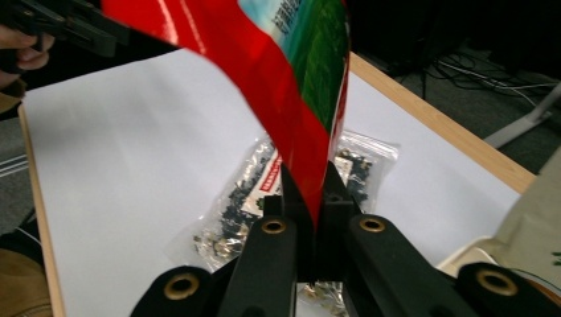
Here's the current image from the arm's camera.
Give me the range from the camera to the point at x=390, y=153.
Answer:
About 40.4 cm.
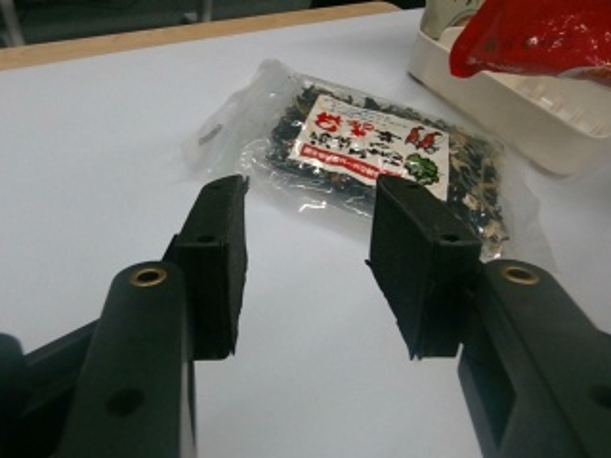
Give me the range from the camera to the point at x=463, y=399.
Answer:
About 23.4 cm.
